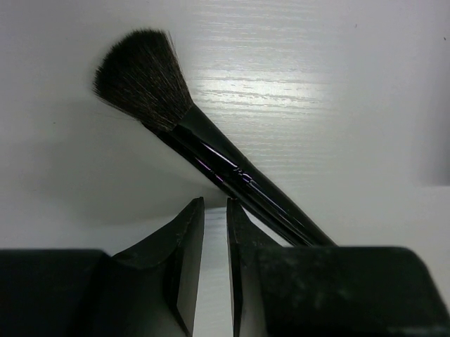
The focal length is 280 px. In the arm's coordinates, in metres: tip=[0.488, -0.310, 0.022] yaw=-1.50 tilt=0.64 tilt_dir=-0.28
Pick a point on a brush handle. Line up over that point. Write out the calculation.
Brush handle: pixel (195, 138)
Where the gripper would land: (213, 200)
Error right in the picture: about -0.009 m
Error up in the picture: about 0.036 m
Picture right, in the arm's axes = (cos(yaw), sin(yaw)) = (cos(-1.50), sin(-1.50)) = (0.071, -0.997)
Picture up, in the arm's axes = (-sin(yaw), cos(yaw)) = (0.997, 0.071)
Move = error right * picture right + error up * picture up = -0.009 * (0.071, -0.997) + 0.036 * (0.997, 0.071) = (0.035, 0.012) m
New position = tip + move = (0.488, -0.310) + (0.035, 0.012) = (0.523, -0.298) m
Distance to move = sqrt(0.035^2 + 0.012^2) = 0.037 m
Lined up to begin with (within 0.02 m)? 0.037 >= 0.02, so no
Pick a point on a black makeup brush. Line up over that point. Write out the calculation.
Black makeup brush: pixel (139, 80)
Where the gripper would land: (213, 200)
Error right in the picture: about -0.034 m
Error up in the picture: about 0.064 m
Picture right, in the arm's axes = (cos(yaw), sin(yaw)) = (cos(-1.50), sin(-1.50)) = (0.071, -0.997)
Picture up, in the arm's axes = (-sin(yaw), cos(yaw)) = (0.997, 0.071)
Move = error right * picture right + error up * picture up = -0.034 * (0.071, -0.997) + 0.064 * (0.997, 0.071) = (0.061, 0.038) m
New position = tip + move = (0.488, -0.310) + (0.061, 0.038) = (0.549, -0.272) m
Distance to move = sqrt(0.061^2 + 0.038^2) = 0.072 m
Lined up to begin with (within 0.02 m)? 0.072 >= 0.02, so no
